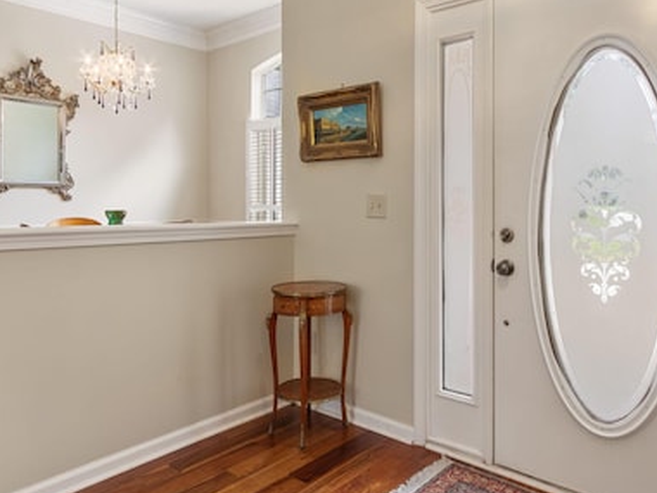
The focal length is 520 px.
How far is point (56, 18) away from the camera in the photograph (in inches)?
219

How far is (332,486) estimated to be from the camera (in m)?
2.23

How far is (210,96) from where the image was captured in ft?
22.1

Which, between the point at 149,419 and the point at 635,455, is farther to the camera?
the point at 149,419

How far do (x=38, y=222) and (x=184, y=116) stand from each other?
2003mm

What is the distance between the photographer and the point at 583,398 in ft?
6.36

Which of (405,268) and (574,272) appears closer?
(574,272)

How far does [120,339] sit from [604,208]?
214 cm

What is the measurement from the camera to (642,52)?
1675 millimetres

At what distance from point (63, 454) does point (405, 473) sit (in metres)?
1.42

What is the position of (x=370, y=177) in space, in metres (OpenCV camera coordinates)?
(0.23, -0.36, 2.65)

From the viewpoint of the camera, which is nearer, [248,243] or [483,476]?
[483,476]

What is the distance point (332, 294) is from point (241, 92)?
4393mm

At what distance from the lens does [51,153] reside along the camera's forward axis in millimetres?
5582

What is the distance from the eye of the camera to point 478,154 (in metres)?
2.19

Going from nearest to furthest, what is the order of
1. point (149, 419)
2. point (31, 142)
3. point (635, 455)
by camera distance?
point (635, 455) < point (149, 419) < point (31, 142)

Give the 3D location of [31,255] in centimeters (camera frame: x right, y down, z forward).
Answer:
(-114, 2, 221)

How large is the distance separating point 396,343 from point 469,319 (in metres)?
0.44

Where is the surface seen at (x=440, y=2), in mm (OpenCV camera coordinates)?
(519, -1128, 2262)

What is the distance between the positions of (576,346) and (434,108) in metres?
1.21

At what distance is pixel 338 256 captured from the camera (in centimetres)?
286

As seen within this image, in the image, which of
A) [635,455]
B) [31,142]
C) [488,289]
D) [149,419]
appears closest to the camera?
[635,455]

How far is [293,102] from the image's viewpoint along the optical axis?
119 inches
